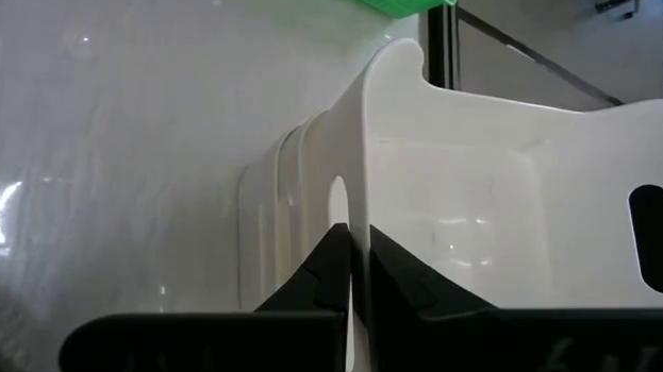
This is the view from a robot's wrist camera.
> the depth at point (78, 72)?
192 millimetres
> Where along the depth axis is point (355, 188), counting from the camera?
100 millimetres
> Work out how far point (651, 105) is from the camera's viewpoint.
176 millimetres
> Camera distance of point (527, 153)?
231 millimetres
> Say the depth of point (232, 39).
244 millimetres
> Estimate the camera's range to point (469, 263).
217 millimetres
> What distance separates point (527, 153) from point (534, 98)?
2245 millimetres
